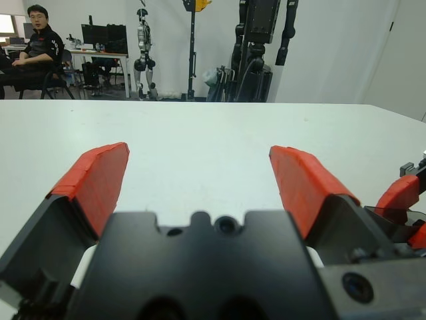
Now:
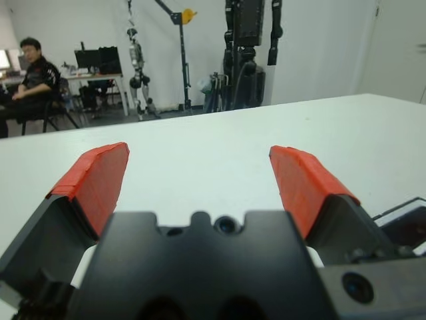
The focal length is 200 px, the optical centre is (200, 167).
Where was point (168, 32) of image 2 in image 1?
[180, 17]
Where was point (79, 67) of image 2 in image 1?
[85, 41]
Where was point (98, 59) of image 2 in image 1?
[105, 36]
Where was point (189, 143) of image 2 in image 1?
[183, 127]
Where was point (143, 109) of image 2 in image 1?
[145, 93]
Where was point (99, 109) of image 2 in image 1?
[100, 88]
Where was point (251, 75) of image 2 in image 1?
[258, 72]
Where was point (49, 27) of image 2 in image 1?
out of view
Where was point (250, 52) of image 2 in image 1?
[260, 49]
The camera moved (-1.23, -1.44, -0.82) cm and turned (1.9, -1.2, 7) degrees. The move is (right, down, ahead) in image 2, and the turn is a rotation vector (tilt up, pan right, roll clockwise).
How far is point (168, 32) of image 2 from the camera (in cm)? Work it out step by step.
Same point in image 1: (180, 17)
Lens distortion: small
Without the rotation = (180, 17) rotated by (-1.9, 1.2, -7) degrees = (167, 31)
Shift in x = 167 − 168 = -1 px, too small to triangulate
Depth ≈ 317.1 cm
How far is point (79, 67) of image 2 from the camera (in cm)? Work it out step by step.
Same point in image 1: (85, 41)
Lens distortion: small
Without the rotation = (85, 41) rotated by (-1.9, 1.2, -7) degrees = (79, 66)
Shift in y = 66 − 67 = -1 px, too small to triangulate
Depth ≈ 366.8 cm
